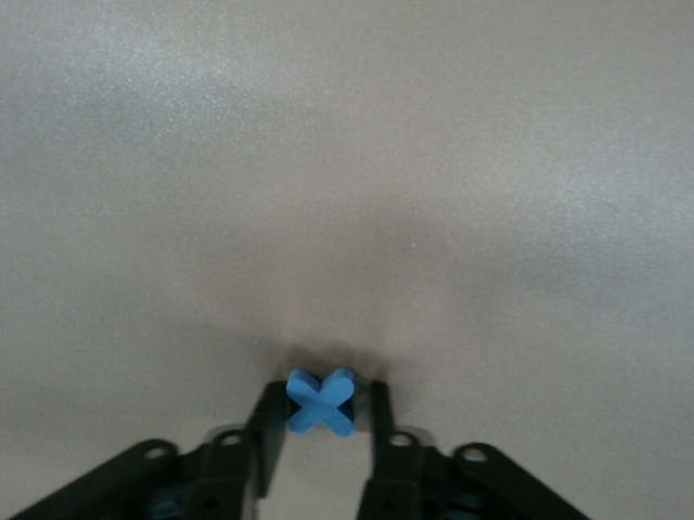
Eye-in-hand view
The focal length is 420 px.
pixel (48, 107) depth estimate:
0.14 m.
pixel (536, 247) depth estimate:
0.14 m.
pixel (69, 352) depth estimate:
0.16 m.
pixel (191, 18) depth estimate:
0.13 m.
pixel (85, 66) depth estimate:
0.13 m.
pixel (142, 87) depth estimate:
0.14 m.
